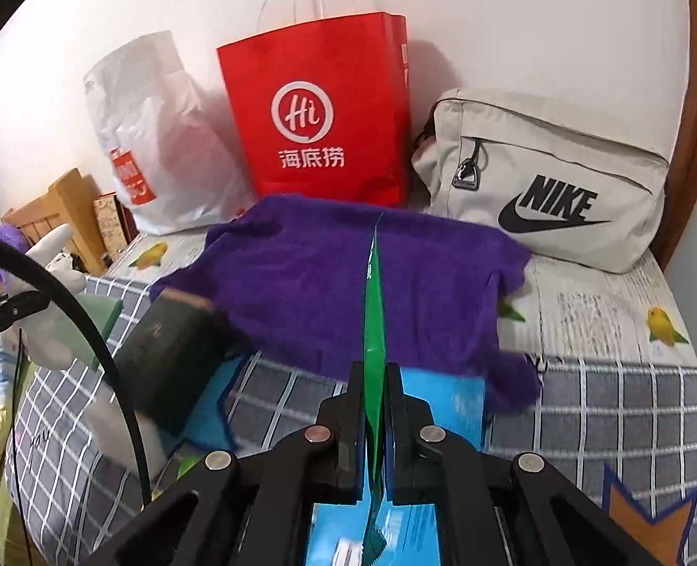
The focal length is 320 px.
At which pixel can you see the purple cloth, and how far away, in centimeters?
[306,280], 35.5 centimeters

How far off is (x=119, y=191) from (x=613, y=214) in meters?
0.74

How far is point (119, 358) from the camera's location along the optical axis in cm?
23.4

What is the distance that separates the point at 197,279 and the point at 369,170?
0.822ft

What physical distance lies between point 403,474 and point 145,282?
44.5cm

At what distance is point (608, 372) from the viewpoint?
0.20 metres

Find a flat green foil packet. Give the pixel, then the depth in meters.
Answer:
(374,321), 0.109 meters

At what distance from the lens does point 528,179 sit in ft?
0.98

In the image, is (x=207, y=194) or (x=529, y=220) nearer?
(x=529, y=220)

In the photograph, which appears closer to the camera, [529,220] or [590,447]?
[590,447]

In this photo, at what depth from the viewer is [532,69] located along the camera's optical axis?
325 mm

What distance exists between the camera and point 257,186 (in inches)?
18.47

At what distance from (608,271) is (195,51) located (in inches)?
29.69

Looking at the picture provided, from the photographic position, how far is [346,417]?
80 millimetres

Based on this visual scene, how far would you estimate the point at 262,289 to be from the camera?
35.0 centimetres

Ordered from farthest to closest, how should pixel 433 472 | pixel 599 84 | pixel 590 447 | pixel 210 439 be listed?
pixel 599 84, pixel 210 439, pixel 590 447, pixel 433 472

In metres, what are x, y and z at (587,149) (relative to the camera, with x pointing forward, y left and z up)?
(0.267, -0.274, 0.159)

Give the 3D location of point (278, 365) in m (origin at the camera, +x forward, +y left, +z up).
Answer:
(0.282, 0.066, -0.075)

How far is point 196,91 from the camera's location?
47.2 centimetres
